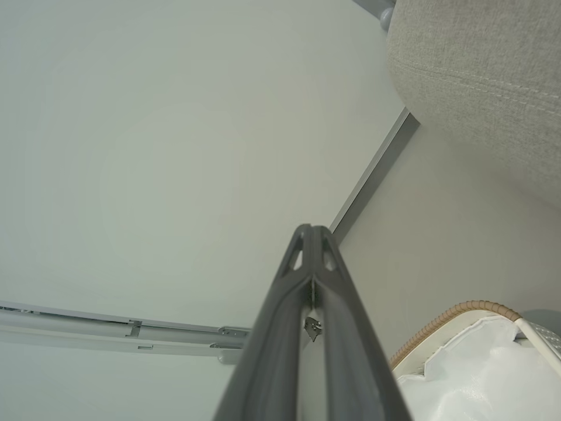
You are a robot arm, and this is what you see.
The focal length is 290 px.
Point (457,269) is at a depth of 47.8 cm.
Point (550,114) is at a depth of 14.3 cm.
Point (487,242) is at a depth of 44.1 cm.
Point (520,142) is at a depth of 17.4 cm.
Point (38,254) is at a depth of 65.9 cm.
Point (89,355) is at a depth of 70.2 cm.
From the lens, point (2,45) is about 46.0 cm away.
